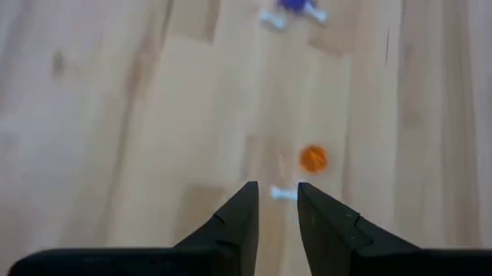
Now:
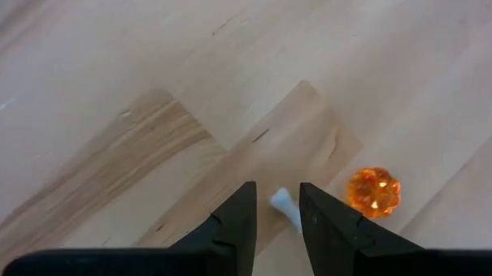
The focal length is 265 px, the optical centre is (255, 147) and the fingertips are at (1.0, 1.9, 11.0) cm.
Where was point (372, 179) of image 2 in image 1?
[308, 153]
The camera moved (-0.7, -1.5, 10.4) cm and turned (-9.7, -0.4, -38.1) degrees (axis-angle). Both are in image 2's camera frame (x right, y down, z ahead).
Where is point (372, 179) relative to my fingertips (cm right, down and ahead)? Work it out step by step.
Same point in image 1: (308, 153)
Lens distortion: small
Corrected for the turn = (308, 153) rotated by (9.7, 0.4, 38.1) degrees = (309, 143)
Disparity in x = 309 - 372 = -63 px
Pixels from centre = 309 - 255 = 54 px
Depth = (focal length · move right - pixels from centre · move ahead) / disparity = (265 · (-0.7) - 54 · 10.4) / (-63) = (-185.5 - 561.6) / (-63) = -747.1 / (-63) = 11.9 cm
Right of the camera = (x - centre x) · depth / focal length = (372 - 255) · 11.9 / 265 = 5.3 cm
Down from the camera = (y - centre y) · depth / focal length = (179 - 147) · 11.9 / 265 = 1.4 cm
Offset = (right, down, depth) - fingertips = (5.3, 1.4, 11.9) - (1.0, 1.9, 11.0) = (4.3, -0.5, 0.9) cm
Would the fingertips close on that exact spot? maybe
